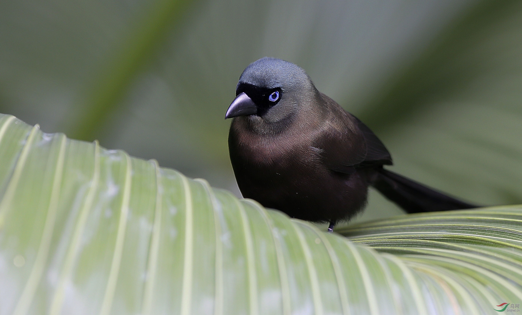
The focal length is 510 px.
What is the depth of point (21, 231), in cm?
14.6
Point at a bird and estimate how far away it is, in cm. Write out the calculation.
Pixel: (312, 151)
Edge pixels: (231, 103), (473, 207)
Size in pixels = √((473 - 231)² + (207 - 103)²) = 263 px
Real size ≈ 15.5 cm
Distance = focal length · real size / size in pixels = 510 · 15.5 / 263 = 30.1 cm
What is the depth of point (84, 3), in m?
0.355
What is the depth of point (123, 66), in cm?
38.6
